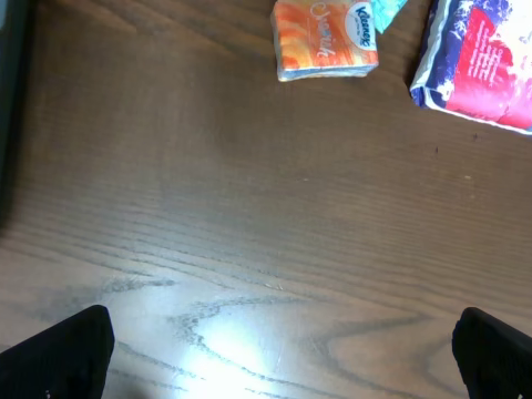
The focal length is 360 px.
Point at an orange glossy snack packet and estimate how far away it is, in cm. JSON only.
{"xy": [324, 29], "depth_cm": 25.5}
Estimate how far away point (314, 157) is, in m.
0.294
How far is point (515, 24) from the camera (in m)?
0.244
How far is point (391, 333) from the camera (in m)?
0.318
